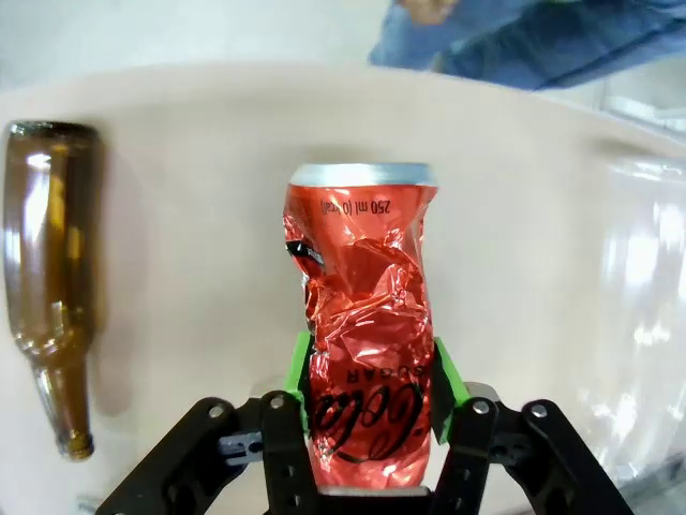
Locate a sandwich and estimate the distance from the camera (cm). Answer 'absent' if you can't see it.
absent

